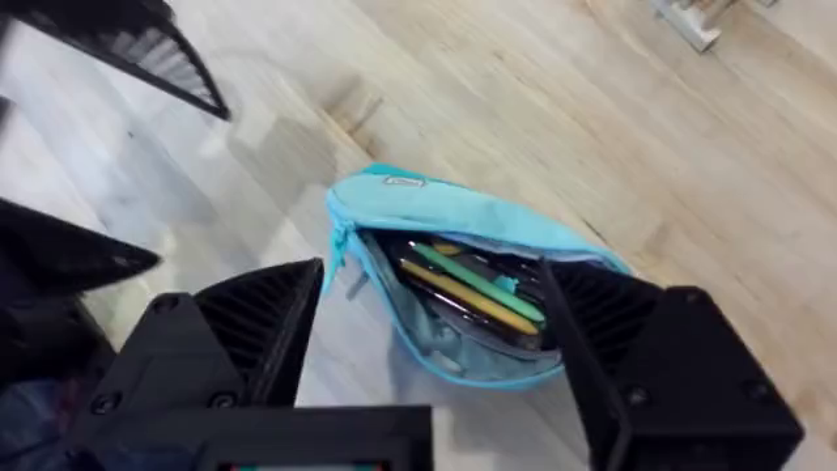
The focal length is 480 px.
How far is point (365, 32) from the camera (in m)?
0.45
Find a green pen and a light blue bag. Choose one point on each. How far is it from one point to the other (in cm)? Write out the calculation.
Green pen: pixel (442, 262), depth ≈ 37.1 cm
Light blue bag: pixel (387, 198), depth ≈ 34.8 cm
Offset in the image plane ≈ 6.3 cm
Depth offset = 37.1 − 34.8 = 2.3 cm
Distance = √(offset in the image plane² + depth offset²) = √(6.3² + 2.3²) = 6.7 cm
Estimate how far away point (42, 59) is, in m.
0.51
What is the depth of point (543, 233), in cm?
31.8
